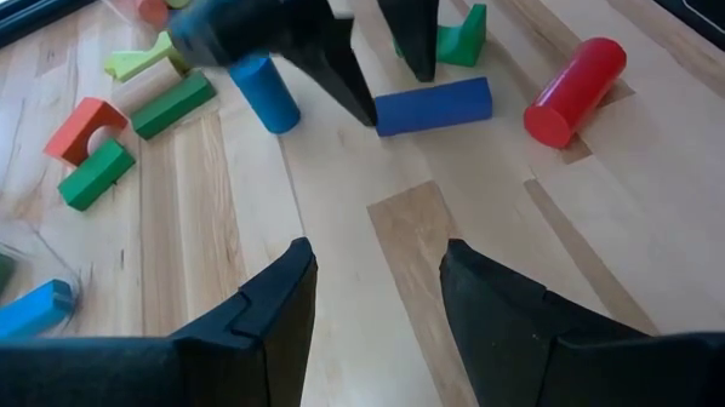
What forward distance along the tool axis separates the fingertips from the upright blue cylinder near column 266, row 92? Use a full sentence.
Along the tool axis, the upright blue cylinder near column 266, row 92 sits beyond the tool tip by 177 mm.
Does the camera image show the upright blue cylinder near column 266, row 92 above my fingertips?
Yes.
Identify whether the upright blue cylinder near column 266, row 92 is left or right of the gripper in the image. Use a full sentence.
To bring the tool in line with the upright blue cylinder near column 266, row 92, nudge it left.
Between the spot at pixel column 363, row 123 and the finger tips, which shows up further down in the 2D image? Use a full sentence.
The finger tips are further down in the 2D image.
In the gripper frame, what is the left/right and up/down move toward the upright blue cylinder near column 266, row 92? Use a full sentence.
To line the gripper up with the upright blue cylinder near column 266, row 92 in its own frame, it should move 62 mm to the left and 28 mm up.
